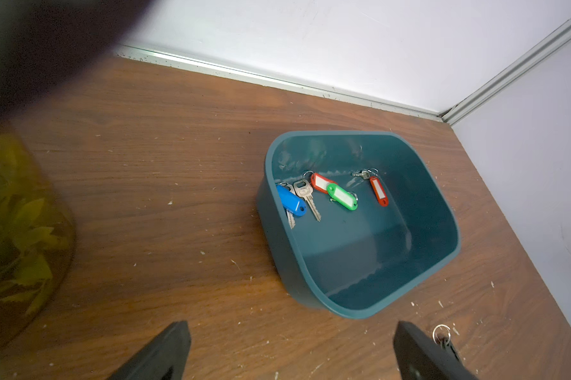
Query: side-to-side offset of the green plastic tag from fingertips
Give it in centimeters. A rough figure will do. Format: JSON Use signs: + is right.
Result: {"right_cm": 7}
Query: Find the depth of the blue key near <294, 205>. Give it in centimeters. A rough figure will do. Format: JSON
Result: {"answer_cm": 25}
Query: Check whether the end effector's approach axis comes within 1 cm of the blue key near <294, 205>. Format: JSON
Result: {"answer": false}
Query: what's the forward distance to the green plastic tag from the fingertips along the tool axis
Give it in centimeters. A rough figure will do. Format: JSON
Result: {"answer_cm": 20}
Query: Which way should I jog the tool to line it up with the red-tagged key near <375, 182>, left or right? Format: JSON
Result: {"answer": "right"}
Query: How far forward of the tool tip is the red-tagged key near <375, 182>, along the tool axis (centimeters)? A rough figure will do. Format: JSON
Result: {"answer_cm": 25}
